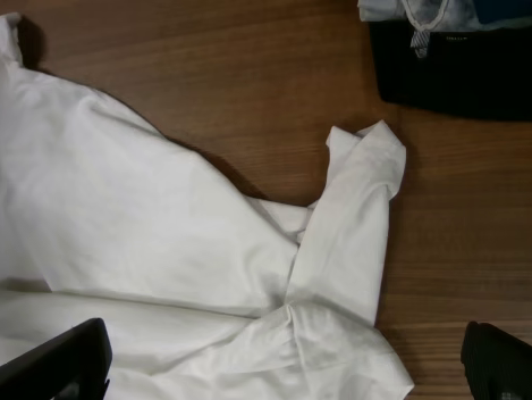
Prompt: how far is the white garment located at (86, 211) away from the gripper tips
[1] 0.159 m [2] 0.327 m
Response: [2] 0.327 m

